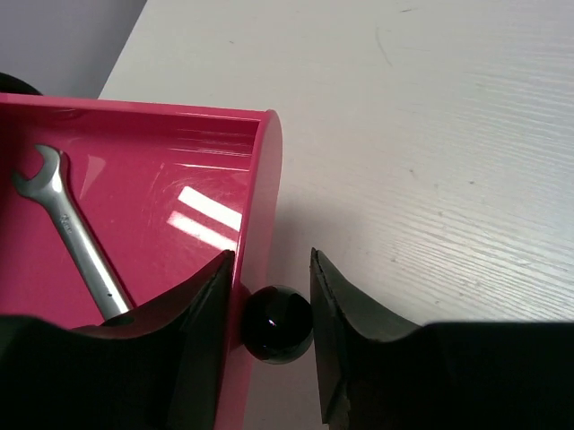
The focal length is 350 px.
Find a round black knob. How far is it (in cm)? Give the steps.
Pixel: (278, 317)
Edges: (276, 286), (276, 363)
Size in the image = 363 − 286 = 77 px
Real size ≈ 2.8 cm
Depth = focal length × real size ÷ size in the image = 350 × 2.8 ÷ 77 = 12.7 cm
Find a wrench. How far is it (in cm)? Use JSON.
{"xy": [47, 188], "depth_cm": 17.5}
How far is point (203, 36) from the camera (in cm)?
36.1
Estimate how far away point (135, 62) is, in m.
0.404
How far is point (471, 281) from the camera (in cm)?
20.1
